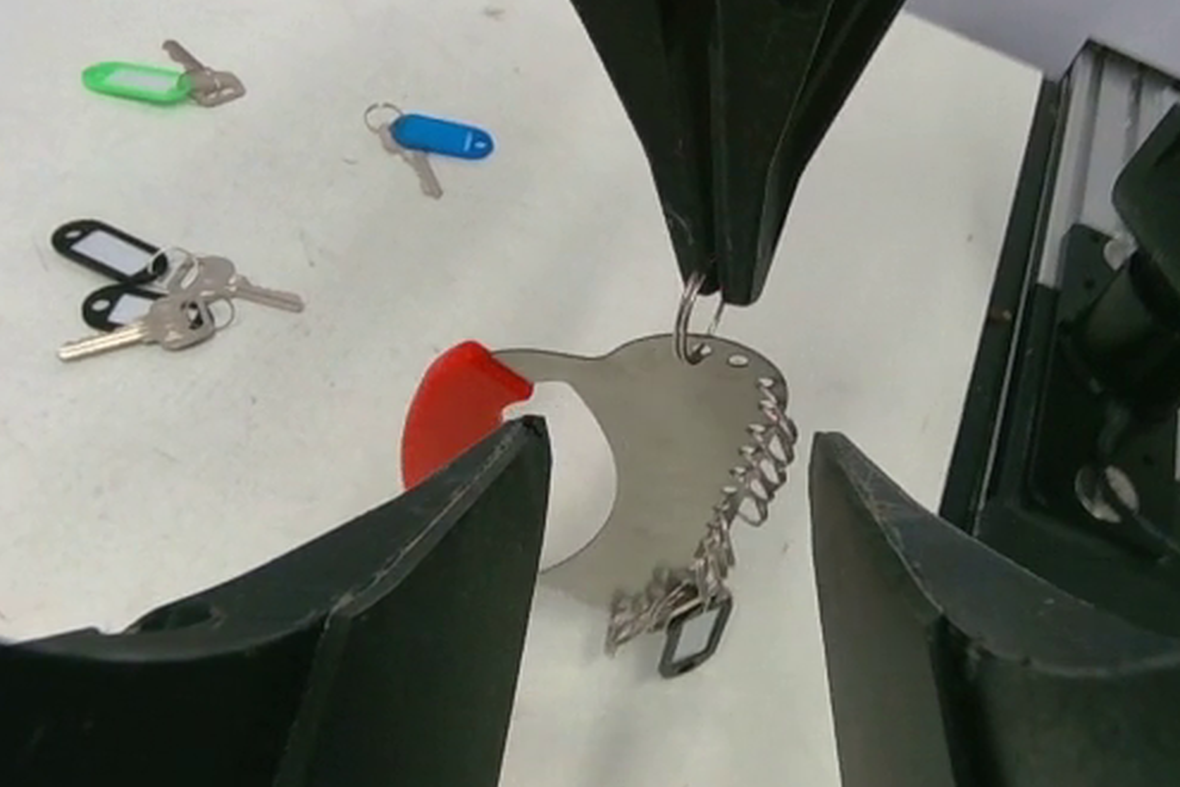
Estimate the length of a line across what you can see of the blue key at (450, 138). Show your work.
True span ≈ 4.9 cm
Opposite edges: (391, 127), (491, 147)
Span in pixels = √((491 - 391)² + (147 - 127)²) = 102 px
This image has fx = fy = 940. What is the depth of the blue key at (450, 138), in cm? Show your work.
Distance from the camera = focal length × true span / span in pixels = 940 × 4.9 / 102 = 45.2 cm
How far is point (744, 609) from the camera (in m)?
0.357
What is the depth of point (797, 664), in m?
0.349
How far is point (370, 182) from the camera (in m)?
0.439
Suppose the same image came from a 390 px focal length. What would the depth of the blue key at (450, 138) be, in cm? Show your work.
Distance from the camera = focal length × true span / span in pixels = 390 × 4.9 / 102 = 18.7 cm
